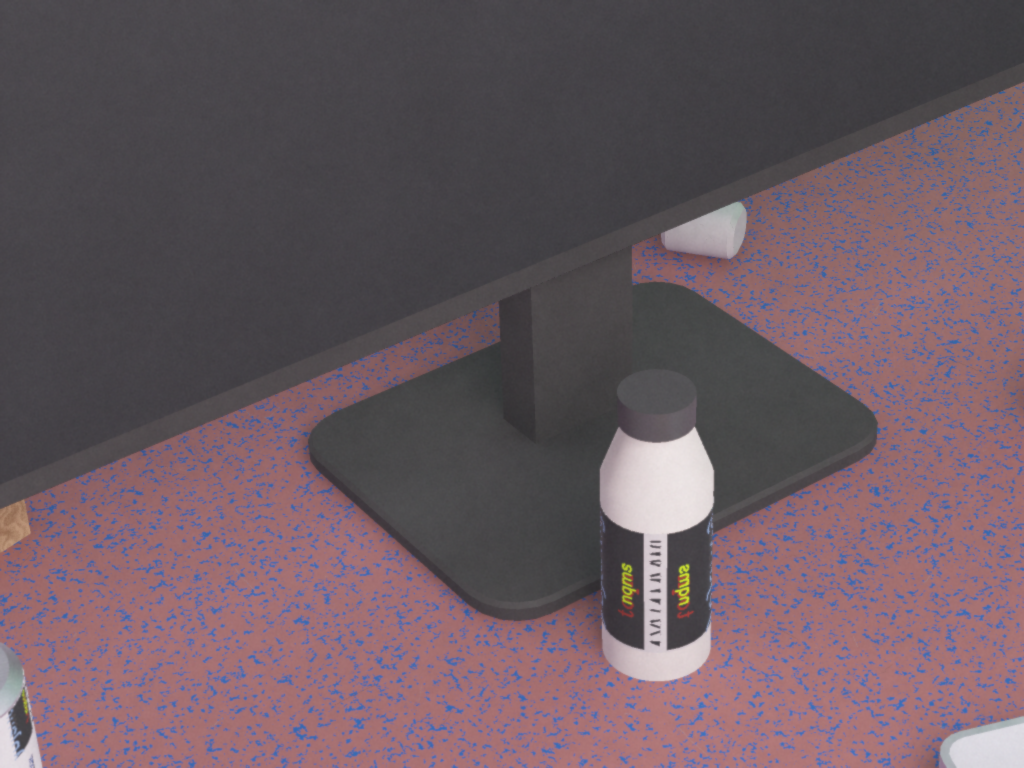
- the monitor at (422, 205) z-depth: 97 cm
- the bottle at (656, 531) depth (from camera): 93 cm
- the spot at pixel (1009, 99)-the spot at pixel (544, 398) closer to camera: the spot at pixel (544, 398)
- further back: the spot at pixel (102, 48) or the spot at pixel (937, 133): the spot at pixel (937, 133)
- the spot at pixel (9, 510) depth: 105 cm
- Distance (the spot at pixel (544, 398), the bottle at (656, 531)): 16 cm
